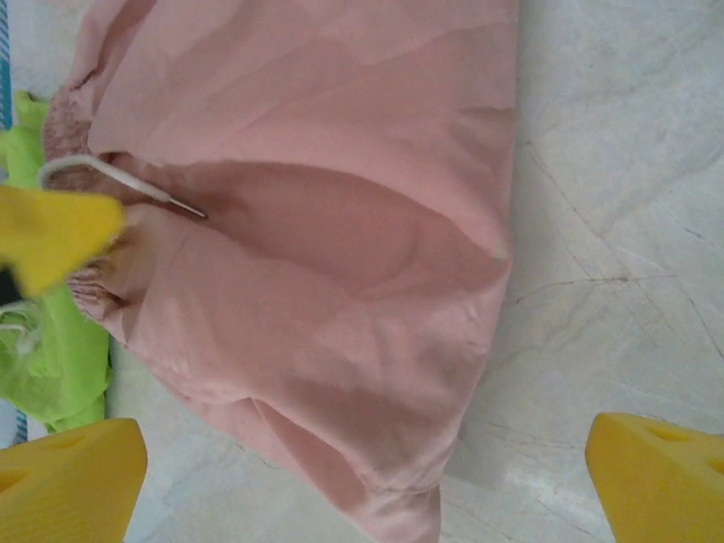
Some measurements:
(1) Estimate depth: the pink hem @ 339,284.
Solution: ~0.153 m
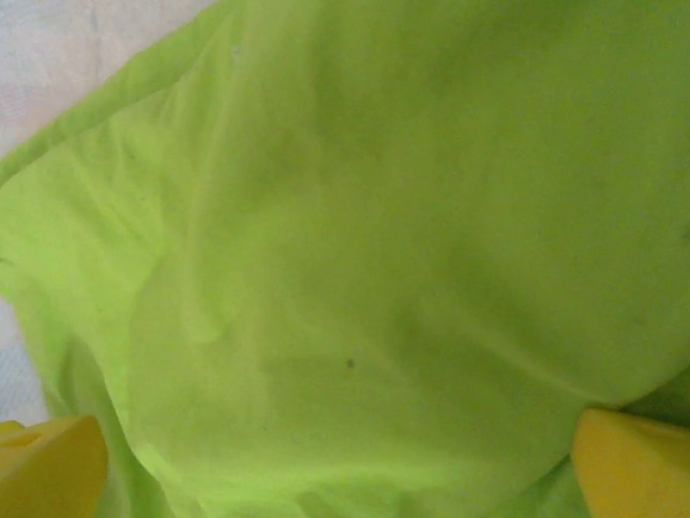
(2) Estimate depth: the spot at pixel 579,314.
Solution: ~0.096 m
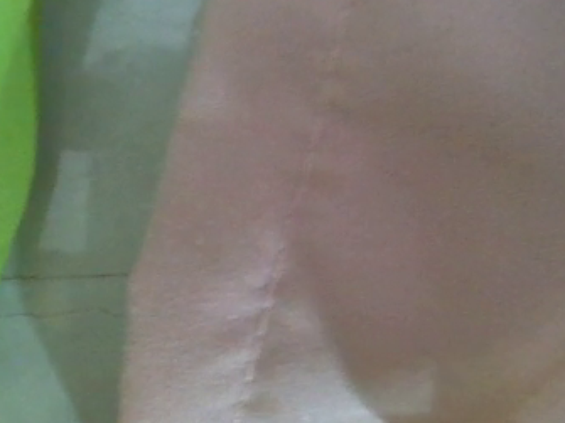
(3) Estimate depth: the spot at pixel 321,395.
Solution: ~0.106 m
